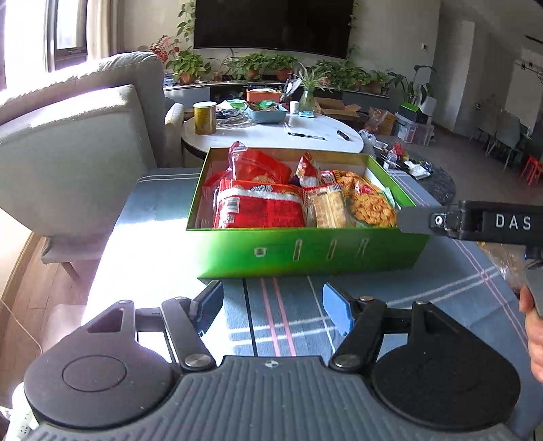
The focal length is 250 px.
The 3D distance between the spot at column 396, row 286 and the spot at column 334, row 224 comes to 10.8 centimetres.
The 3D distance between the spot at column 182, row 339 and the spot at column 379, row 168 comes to 38.6 centimetres.
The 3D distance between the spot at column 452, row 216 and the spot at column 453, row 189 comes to 108.9 centimetres.
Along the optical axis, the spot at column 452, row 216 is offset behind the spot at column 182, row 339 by 4.4 centimetres.
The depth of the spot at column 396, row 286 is 27.0 centimetres.
